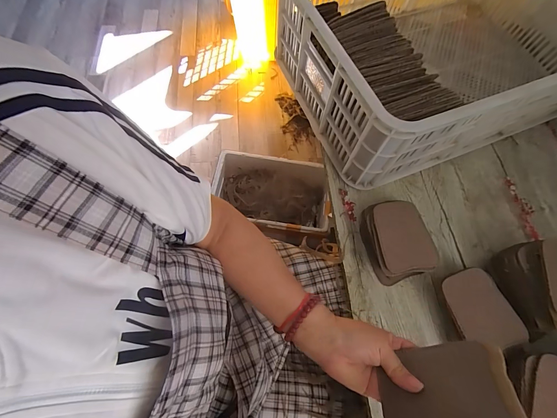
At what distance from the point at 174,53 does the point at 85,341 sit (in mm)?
1829

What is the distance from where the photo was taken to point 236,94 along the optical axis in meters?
1.457

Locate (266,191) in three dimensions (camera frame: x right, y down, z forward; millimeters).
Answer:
(-42, -62, 1021)

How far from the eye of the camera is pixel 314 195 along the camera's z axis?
1.174m

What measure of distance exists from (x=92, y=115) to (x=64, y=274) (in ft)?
0.326

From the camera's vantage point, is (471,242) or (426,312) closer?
(426,312)

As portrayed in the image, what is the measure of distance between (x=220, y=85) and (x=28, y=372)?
152.1 centimetres

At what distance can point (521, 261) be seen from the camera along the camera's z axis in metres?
0.459

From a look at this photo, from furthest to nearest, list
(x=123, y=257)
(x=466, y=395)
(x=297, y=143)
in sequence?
(x=297, y=143) > (x=466, y=395) > (x=123, y=257)

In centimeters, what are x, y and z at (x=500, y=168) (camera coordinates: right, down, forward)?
(47.5, -8.6, 61.8)

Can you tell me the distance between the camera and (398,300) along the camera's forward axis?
1.605 feet

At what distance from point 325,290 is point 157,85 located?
4.680 feet

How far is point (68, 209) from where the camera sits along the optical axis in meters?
0.170

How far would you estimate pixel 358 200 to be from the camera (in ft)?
1.842

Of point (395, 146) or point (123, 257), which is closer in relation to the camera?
point (123, 257)

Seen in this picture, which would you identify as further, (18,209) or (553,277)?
(553,277)

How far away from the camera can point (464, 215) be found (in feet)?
1.851

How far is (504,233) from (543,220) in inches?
4.00

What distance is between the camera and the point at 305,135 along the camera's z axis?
1329 mm

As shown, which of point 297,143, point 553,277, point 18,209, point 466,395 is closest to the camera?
point 18,209

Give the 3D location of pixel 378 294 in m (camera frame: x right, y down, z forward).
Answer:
(0.170, 0.145, 0.489)

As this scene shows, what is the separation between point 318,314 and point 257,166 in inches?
31.91

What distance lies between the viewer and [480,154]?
2.052ft
